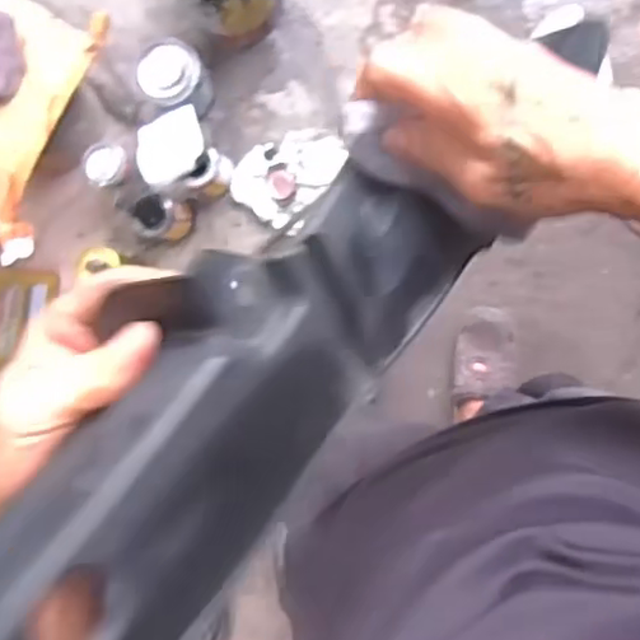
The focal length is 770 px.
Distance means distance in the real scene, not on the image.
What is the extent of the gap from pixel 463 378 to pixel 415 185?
37.94 inches

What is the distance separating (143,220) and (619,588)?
3.497ft

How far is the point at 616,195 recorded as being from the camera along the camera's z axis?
1.090 feet

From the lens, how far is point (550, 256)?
56.37 inches

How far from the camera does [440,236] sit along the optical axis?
0.390 meters

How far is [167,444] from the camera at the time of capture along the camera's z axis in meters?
0.283

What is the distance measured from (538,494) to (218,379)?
16.5 centimetres

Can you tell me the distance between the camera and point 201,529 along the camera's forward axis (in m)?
0.297

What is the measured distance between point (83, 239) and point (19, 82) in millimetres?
288

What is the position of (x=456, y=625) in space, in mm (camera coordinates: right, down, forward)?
(53, 117, 294)

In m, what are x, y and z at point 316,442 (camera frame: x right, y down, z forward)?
(-0.001, 0.054, 0.342)

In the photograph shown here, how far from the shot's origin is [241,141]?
138.2 cm

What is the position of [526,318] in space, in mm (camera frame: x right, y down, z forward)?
(350, -2, 1281)

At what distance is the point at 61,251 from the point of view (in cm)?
138.2

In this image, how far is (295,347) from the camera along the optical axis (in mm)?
326

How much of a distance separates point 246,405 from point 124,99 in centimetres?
119.7

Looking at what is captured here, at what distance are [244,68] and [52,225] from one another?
1.450 feet

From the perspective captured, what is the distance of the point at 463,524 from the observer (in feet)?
1.180
